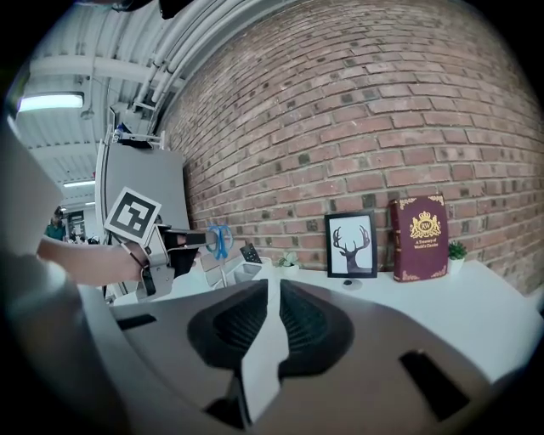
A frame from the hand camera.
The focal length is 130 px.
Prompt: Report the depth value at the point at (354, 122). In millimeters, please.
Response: About 318 millimetres from the camera.

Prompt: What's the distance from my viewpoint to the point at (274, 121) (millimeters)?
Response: I'd estimate 454 millimetres.

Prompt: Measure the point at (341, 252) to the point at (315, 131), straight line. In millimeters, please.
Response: Looks like 416 millimetres.

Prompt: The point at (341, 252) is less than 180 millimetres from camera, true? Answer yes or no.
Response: No

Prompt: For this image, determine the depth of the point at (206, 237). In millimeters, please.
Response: 229 millimetres.

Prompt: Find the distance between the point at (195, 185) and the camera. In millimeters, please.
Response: It's roughly 822 millimetres from the lens.

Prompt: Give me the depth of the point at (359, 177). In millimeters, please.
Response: It's roughly 343 millimetres from the lens.

